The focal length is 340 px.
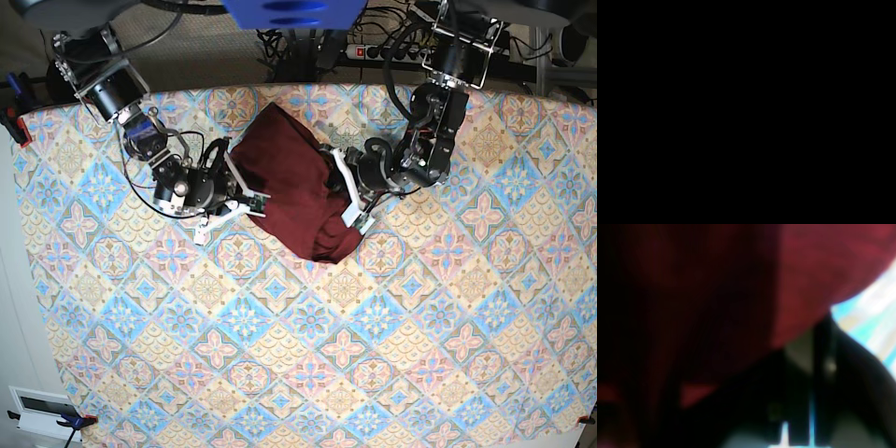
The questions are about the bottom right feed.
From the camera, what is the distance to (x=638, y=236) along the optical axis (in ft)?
0.34

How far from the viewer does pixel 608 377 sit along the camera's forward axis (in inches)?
4.50

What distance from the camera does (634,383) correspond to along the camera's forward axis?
11.6 cm

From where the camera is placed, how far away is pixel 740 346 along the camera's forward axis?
0.11 m

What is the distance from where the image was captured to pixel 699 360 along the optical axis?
0.372 ft

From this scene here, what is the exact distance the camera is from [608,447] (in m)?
0.12

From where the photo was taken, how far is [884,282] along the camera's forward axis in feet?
0.35

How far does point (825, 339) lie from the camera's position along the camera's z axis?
0.09m

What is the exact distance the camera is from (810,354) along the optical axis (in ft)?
0.29
